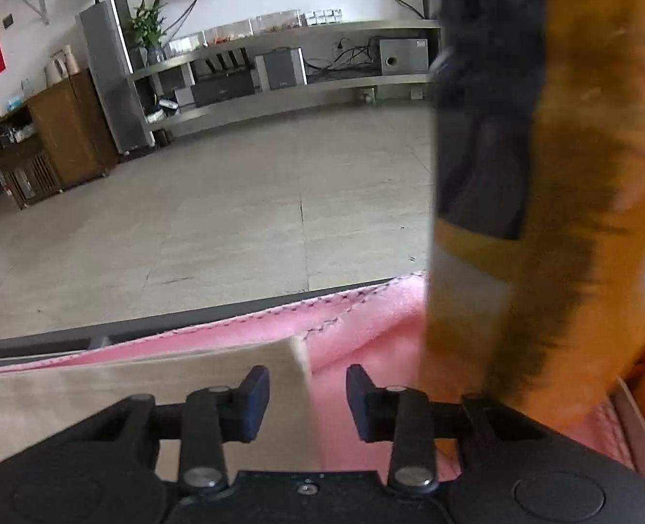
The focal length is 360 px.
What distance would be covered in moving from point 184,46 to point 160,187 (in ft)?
2.751

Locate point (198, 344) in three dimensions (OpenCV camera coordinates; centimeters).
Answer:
(-6.9, 4.5, 18.8)

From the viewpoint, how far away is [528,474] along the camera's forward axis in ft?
0.162

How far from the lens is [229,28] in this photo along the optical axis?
1.505 m

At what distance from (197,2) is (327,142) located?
3.556 ft

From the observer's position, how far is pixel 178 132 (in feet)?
5.920

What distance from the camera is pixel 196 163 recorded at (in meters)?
1.495

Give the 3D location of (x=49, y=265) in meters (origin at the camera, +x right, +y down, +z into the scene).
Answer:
(-1.006, -0.009, 1.056)

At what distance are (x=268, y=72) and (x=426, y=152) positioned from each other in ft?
2.867

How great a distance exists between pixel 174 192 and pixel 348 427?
1334 millimetres

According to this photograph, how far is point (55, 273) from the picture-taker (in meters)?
1.002

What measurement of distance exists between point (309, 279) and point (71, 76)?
167.2 centimetres

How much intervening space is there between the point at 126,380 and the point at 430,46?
1923 millimetres

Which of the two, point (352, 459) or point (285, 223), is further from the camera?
point (285, 223)

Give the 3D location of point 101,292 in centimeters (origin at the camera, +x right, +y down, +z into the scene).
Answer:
(-62.0, 7.6, 87.8)

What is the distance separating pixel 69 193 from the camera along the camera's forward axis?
162.1cm

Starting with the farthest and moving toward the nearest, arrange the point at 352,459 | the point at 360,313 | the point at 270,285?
the point at 270,285
the point at 360,313
the point at 352,459

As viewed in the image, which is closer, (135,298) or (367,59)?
(135,298)

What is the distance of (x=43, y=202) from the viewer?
1631 millimetres

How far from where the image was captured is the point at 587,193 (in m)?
0.067

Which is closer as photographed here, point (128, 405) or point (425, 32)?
point (128, 405)

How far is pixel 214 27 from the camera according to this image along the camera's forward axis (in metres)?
1.526

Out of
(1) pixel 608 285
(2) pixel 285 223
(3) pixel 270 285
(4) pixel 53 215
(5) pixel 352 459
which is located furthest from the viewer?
(4) pixel 53 215
